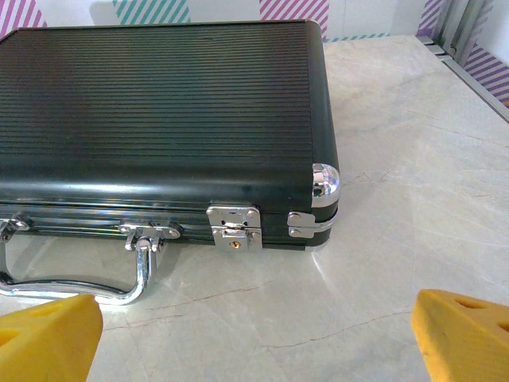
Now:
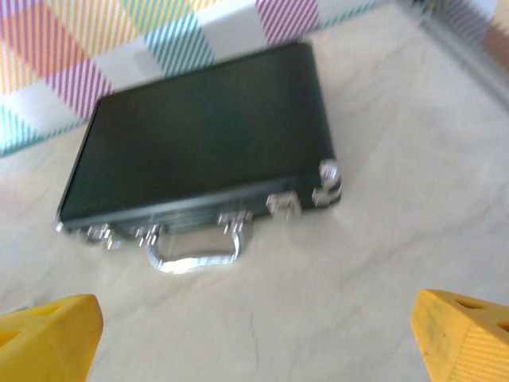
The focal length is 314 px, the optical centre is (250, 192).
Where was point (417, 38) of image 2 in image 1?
[441, 71]
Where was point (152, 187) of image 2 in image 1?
[21, 146]
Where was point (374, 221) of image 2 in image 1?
[374, 284]
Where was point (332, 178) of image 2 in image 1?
[327, 195]
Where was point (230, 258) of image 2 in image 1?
[122, 298]
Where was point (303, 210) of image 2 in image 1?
[264, 242]
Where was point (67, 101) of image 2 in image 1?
out of view
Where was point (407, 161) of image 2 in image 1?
[429, 205]
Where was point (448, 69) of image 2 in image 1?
[481, 108]
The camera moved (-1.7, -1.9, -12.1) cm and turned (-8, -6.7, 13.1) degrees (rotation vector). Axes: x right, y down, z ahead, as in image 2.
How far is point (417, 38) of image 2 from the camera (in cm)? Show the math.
Same point in image 1: (441, 71)
Lens distortion: small
With the camera's turn undone = (441, 71) rotated by (8, 6.7, -13.1) degrees = (469, -48)
Parallax in y = -48 − 38 = -86 px
Pixels from centre = -48 − 192 = -240 px
Depth = (focal length × move down − pixels from centre × move ahead) / parallax = (314 × (-1.9) − (-240) × (-12.1)) / (-86) = (-596.6 − 2904) / (-86) = -3500.6 / (-86) = 40.7 cm
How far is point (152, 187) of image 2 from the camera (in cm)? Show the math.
Same point in image 1: (21, 146)
Lens distortion: small
With the camera's turn undone = (21, 146) rotated by (8, 6.7, -13.1) degrees = (61, 152)
Parallax in x = 61 − 152 = -91 px
Pixels from centre = 61 − 250 = -189 px
Depth = (focal length × move right − pixels from centre × move ahead) / parallax = (314 × (-1.7) − (-189) × (-12.1)) / (-91) = (-533.8 − 2286.9) / (-91) = -2820.7 / (-91) = 31.0 cm
